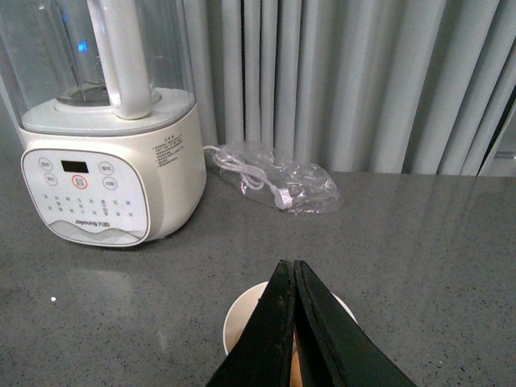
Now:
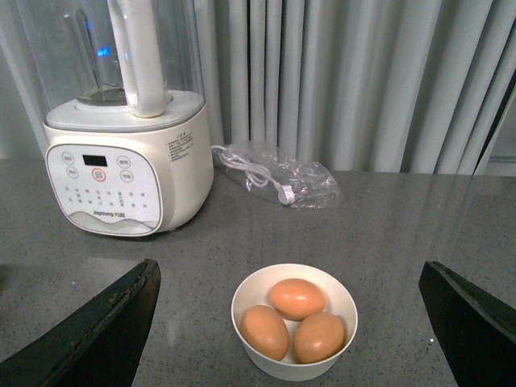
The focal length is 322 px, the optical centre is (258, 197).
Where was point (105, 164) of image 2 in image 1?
[86, 171]
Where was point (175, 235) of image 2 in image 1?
[165, 244]
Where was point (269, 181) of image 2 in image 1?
[265, 184]
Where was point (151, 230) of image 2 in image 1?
[138, 240]
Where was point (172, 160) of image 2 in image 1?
[160, 165]
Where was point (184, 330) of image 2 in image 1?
[172, 352]
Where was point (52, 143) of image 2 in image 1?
[27, 148]
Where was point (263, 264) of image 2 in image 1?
[258, 276]
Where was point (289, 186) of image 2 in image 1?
[286, 190]
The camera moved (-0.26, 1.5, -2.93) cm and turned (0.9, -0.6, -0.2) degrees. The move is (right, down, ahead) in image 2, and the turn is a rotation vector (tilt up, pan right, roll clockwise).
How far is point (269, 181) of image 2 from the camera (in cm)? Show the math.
In image 1: (265, 184)
Lens distortion: small
Corrected for the turn = (265, 184) rotated by (-0.9, 0.6, 0.2) degrees = (268, 189)
Disparity in y = 189 − 181 = 8 px, too small to triangulate
Depth ≈ 58.8 cm
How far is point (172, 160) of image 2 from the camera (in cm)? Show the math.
In image 1: (160, 165)
Lens distortion: small
Corrected for the turn = (160, 165) rotated by (-0.9, 0.6, 0.2) degrees = (164, 170)
Disparity in y = 170 − 160 = 10 px
Pixels from centre = 170 − 197 = -27 px
Depth = (focal length × move down − pixels from centre × move ahead) / disparity = (322 × 1.5 − (-27) × (-2.93)) / 10 = (483 − 79.11) / 10 = 403.89 / 10 = 40.4 cm
